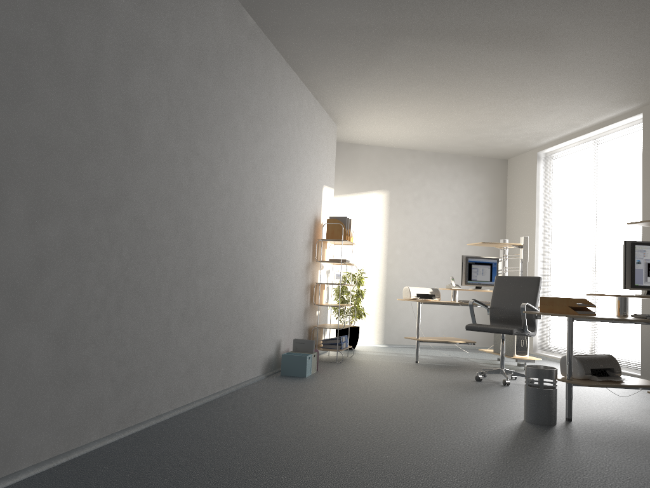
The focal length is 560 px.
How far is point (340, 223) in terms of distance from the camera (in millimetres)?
6595

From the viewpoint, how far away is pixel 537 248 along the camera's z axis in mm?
8088

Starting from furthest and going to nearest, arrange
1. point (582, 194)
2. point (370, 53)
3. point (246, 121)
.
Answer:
point (582, 194), point (370, 53), point (246, 121)

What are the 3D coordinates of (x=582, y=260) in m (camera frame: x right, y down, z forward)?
(3.27, 0.21, 7.16)

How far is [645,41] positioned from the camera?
183 inches

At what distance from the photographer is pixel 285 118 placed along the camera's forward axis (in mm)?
5486

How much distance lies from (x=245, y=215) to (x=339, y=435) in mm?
2033

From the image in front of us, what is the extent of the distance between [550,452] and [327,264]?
442cm

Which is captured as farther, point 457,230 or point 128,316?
point 457,230

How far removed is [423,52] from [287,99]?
1361mm

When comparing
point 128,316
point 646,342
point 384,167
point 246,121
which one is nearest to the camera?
point 128,316

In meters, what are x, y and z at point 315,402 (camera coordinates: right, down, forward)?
(-0.07, 1.15, 4.10)

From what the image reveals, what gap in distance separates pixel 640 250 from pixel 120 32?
12.8 ft

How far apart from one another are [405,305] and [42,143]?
21.8 ft

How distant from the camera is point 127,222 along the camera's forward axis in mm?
3002

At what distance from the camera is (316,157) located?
6594 mm

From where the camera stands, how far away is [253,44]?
4635 mm

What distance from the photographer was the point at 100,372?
9.25ft

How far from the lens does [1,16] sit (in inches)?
85.4

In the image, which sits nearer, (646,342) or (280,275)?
(280,275)

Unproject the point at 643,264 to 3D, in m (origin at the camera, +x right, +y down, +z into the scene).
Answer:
(2.42, 0.16, 4.28)

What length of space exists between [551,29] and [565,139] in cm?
335

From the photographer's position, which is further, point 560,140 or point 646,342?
point 560,140
